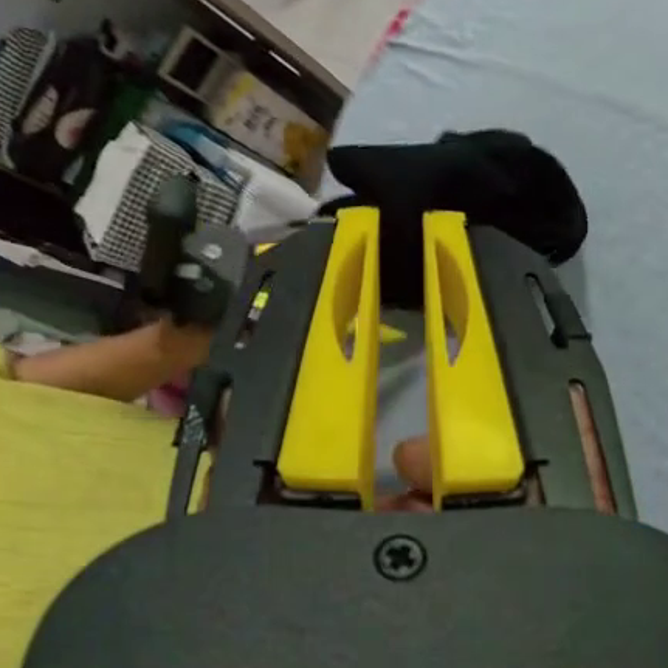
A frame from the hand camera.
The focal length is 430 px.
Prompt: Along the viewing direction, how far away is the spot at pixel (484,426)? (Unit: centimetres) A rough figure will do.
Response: about 7 centimetres

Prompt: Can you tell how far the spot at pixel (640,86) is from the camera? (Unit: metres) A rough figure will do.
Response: about 0.27 metres

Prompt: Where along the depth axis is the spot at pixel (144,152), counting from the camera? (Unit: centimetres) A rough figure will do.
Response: about 117 centimetres

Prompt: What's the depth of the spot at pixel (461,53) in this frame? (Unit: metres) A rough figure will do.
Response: about 0.40 metres

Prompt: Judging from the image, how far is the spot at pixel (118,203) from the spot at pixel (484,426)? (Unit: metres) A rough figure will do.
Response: about 1.37 metres

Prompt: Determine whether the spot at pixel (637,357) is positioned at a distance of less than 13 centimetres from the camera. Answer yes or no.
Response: no

